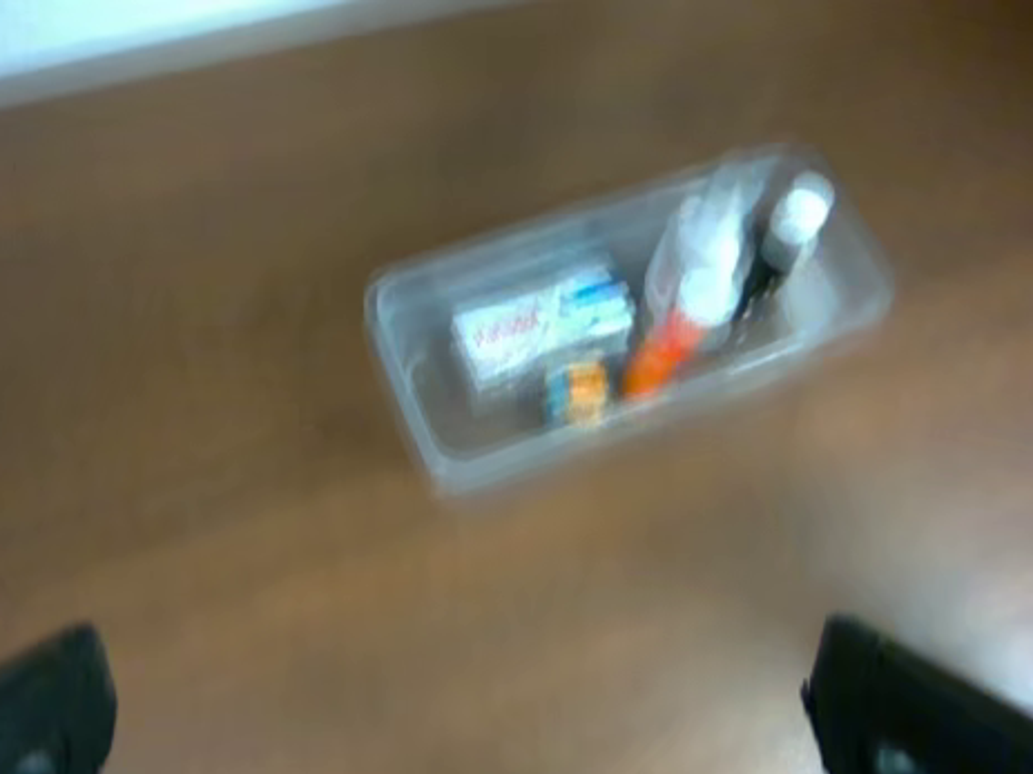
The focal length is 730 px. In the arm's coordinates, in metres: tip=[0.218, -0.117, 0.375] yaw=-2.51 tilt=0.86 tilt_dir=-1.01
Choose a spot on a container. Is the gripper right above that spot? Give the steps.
Container: at (478, 442)
Spot straight below the gripper: (416, 697)
Offset right in the picture ≈ 0.040 m
Offset up in the picture ≈ 0.169 m
Picture right, in the arm's axes = (cos(yaw), sin(yaw)) = (cos(-2.51), sin(-2.51)) = (-0.807, -0.590)
Picture up, in the arm's axes = (-sin(yaw), cos(yaw)) = (0.590, -0.807)
Move = offset right · picture right + offset up · picture up = 0.040 · (-0.807, -0.590) + 0.169 · (0.590, -0.807) = (0.067, -0.160) m
Target = tip + move = (0.218, -0.117) + (0.067, -0.160) = (0.285, -0.277) m
Length of the move = √(0.067² + (-0.160)²) = 0.173 m
Lined up (within 0.02 m)? 0.173 ≥ 0.02, so no
